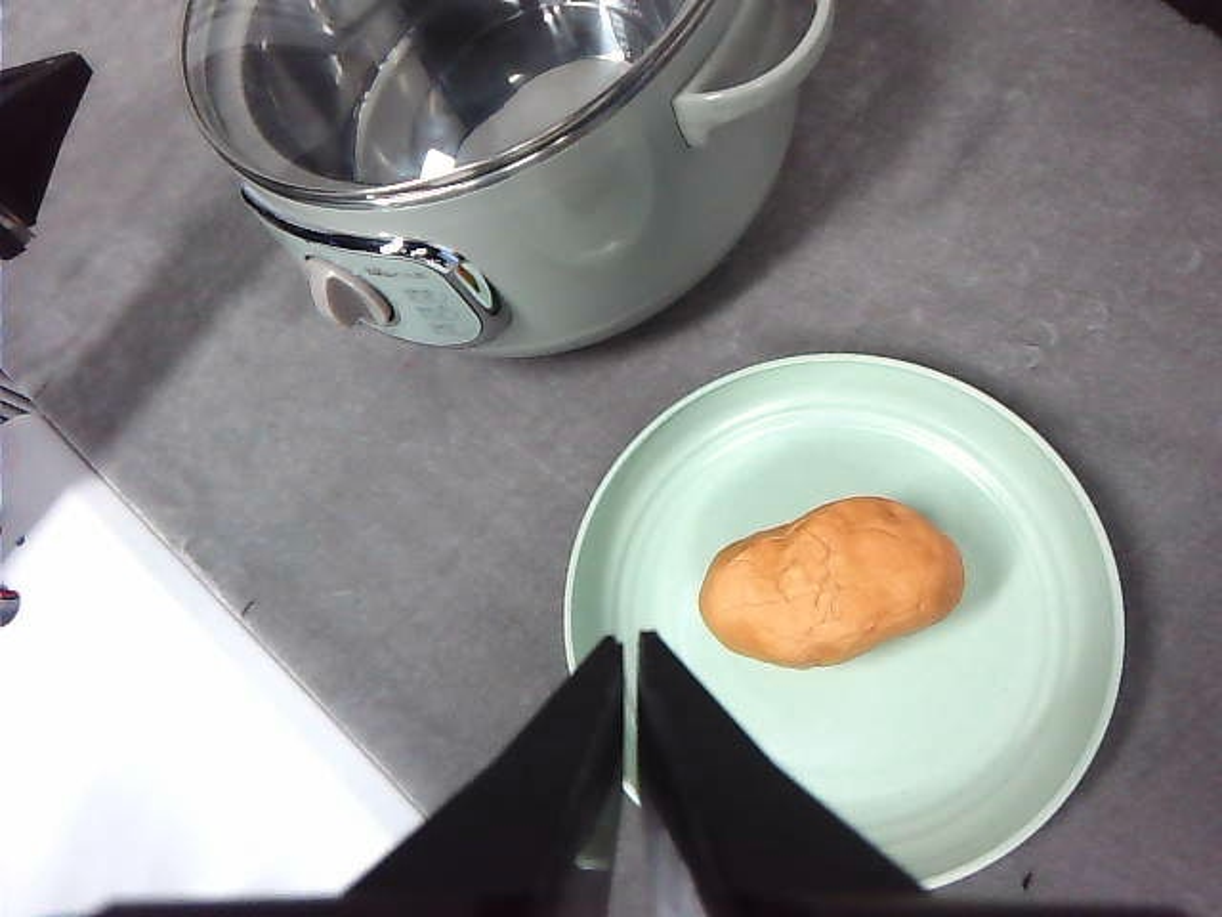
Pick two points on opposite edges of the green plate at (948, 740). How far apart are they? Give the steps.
True size ≈ 19.7 cm
Edges: (584, 520), (1118, 687)
Size in the image = √((1118 − 584)² + (687 − 520)²) = 560 px
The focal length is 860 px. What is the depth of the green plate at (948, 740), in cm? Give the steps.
Distance = focal length × true size ÷ size in the image = 860 × 19.7 ÷ 560 = 30.3 cm
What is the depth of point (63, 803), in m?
0.409
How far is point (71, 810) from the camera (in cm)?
40.6
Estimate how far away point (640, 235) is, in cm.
33.8
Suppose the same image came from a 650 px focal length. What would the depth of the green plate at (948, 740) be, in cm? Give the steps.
Distance = focal length × true size ÷ size in the image = 650 × 19.7 ÷ 560 = 22.9 cm
